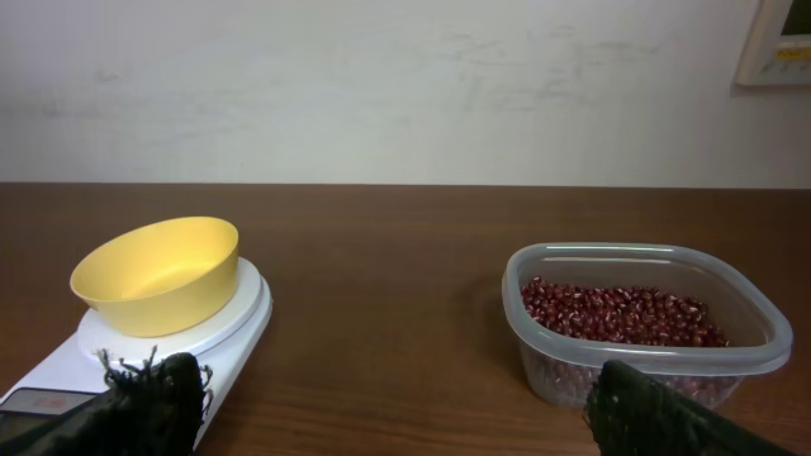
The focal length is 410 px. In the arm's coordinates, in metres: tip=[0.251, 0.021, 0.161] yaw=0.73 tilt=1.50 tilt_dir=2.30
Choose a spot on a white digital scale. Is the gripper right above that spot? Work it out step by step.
White digital scale: at (63, 381)
Where the gripper would land: below the image
Gap right in the image ≈ -0.253 m
Gap up in the image ≈ 0.137 m
Image right, in the arm's axes = (cos(yaw), sin(yaw)) = (cos(0.73), sin(0.73)) = (0.745, 0.667)
Image up, in the arm's axes = (-sin(yaw), cos(yaw)) = (-0.667, 0.745)
Move = gap right × image right + gap up × image up = -0.253 × (0.745, 0.667) + 0.137 × (-0.667, 0.745) = (-0.280, -0.067) m
Target = tip + move = (0.251, 0.021) + (-0.280, -0.067) = (-0.029, -0.046) m
Length of the move = √((-0.280)² + (-0.067)²) = 0.288 m
Lined up (within 0.02 m)? 0.288 ≥ 0.02, so no
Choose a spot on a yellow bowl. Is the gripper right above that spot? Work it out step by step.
Yellow bowl: at (156, 279)
Where the gripper would land: below the image
Gap right in the image ≈ -0.227 m
Gap up in the image ≈ 0.230 m
Image right, in the arm's axes = (cos(yaw), sin(yaw)) = (cos(0.73), sin(0.73)) = (0.745, 0.667)
Image up, in the arm's axes = (-sin(yaw), cos(yaw)) = (-0.667, 0.745)
Move = gap right × image right + gap up × image up = -0.227 × (0.745, 0.667) + 0.230 × (-0.667, 0.745) = (-0.323, 0.020) m
Target = tip + move = (0.251, 0.021) + (-0.323, 0.020) = (-0.072, 0.041) m
Length of the move = √((-0.323)² + 0.020²) = 0.324 m
Lined up (within 0.02 m)? 0.324 ≥ 0.02, so no
